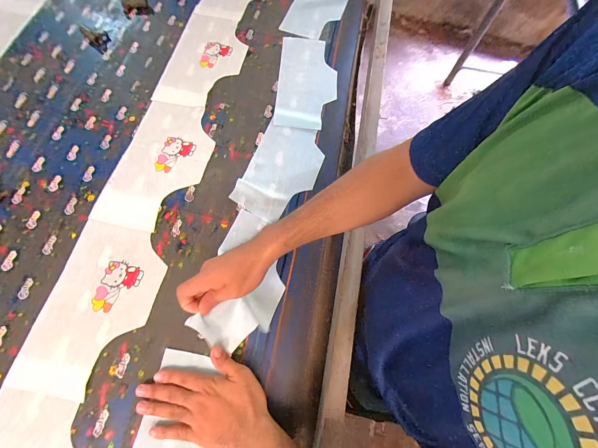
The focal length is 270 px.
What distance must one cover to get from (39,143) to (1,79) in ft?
0.747

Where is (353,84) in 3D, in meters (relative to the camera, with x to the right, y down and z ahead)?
(0.143, -0.364, 0.711)

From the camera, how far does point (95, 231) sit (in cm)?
50.1

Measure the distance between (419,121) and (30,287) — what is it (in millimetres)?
2152

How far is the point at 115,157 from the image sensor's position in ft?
1.881

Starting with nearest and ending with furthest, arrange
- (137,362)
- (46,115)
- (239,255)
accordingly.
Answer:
(239,255) → (137,362) → (46,115)

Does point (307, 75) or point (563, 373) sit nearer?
point (563, 373)

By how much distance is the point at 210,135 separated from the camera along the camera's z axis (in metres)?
0.592

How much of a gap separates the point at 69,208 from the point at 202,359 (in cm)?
38.8

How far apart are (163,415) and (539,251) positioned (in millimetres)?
492

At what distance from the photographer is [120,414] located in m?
0.407

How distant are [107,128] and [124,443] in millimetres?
590

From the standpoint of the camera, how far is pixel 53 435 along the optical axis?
394mm

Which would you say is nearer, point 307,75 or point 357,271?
point 357,271

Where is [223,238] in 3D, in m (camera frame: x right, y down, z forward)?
(-0.141, 0.028, 0.509)

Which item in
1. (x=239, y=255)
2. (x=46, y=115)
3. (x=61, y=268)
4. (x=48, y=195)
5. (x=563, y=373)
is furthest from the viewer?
(x=46, y=115)

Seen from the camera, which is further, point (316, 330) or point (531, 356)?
point (316, 330)

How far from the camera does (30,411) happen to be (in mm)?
402

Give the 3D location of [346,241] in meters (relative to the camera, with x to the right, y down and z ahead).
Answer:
(0.084, 0.031, 0.490)

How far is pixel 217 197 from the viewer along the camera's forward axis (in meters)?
0.542

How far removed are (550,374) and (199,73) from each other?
777mm

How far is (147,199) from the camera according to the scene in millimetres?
536

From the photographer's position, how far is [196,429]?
386mm
